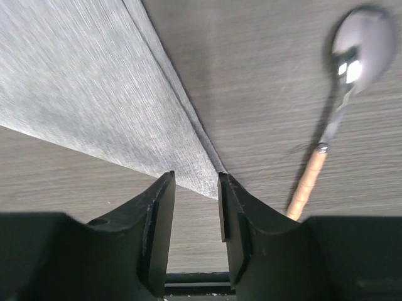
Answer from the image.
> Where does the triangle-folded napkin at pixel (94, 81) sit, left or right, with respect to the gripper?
left
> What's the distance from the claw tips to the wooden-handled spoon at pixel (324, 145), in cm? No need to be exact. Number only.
10
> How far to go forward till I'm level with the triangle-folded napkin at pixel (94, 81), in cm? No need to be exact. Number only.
7
